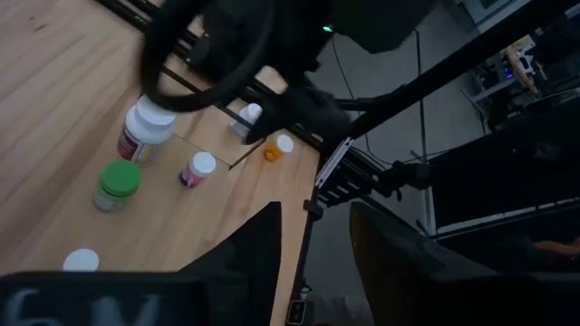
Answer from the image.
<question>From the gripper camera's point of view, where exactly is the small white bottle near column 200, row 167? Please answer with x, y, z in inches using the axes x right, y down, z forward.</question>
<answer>[-5.7, 0.1, 18.4]</answer>
